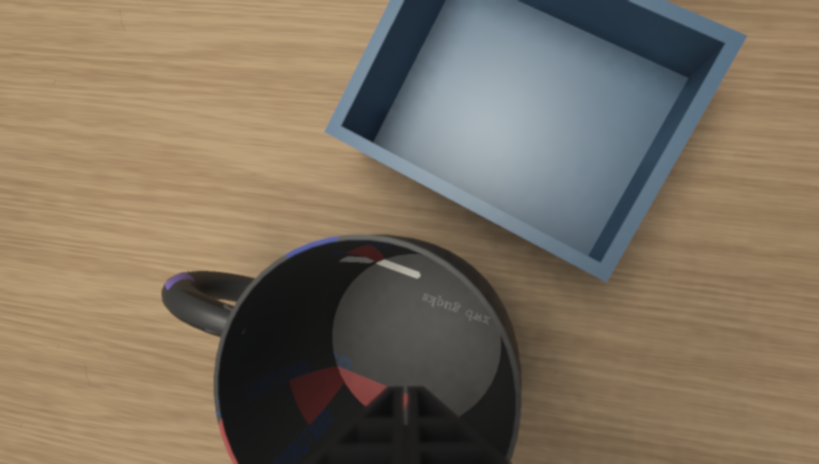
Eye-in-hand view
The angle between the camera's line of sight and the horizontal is 78 degrees.
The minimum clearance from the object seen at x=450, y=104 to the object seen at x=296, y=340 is 1.4 cm.
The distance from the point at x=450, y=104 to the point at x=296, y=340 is 10.2 cm.
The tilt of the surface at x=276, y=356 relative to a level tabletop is 86 degrees.
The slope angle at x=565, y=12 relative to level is 90 degrees.
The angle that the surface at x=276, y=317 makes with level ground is 87 degrees.
